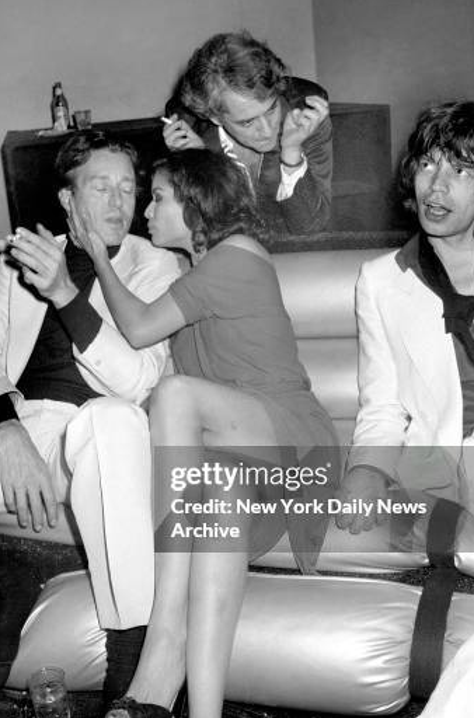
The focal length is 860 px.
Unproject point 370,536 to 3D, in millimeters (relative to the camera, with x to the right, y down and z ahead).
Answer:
(229, 304, 1481)

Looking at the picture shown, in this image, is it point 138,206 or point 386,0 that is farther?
point 386,0

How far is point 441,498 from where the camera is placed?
4.91 ft

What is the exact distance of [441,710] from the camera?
3.73ft

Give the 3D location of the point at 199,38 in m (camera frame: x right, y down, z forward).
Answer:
(-0.15, -1.30, 3.49)

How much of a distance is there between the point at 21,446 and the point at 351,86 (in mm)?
2284

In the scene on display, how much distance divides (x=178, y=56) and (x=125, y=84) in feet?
0.81

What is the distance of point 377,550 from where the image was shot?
1483mm

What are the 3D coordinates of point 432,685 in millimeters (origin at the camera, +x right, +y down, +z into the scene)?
(299, 498, 1321)

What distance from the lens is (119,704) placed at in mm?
1223

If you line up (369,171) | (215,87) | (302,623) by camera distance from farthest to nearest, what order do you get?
(369,171) → (215,87) → (302,623)

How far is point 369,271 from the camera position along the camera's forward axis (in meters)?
1.63

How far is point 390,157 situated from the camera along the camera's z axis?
299 centimetres

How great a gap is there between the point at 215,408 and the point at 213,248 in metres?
0.33

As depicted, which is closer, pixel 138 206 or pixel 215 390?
pixel 215 390

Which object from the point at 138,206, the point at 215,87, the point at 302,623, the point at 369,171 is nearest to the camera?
the point at 302,623

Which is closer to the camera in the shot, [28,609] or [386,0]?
[28,609]

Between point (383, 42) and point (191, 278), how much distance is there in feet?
6.46

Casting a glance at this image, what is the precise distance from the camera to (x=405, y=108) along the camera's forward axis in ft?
9.96

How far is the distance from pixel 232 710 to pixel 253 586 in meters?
0.21

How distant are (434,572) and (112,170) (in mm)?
989

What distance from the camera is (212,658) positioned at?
125cm

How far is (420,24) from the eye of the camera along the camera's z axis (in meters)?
2.95
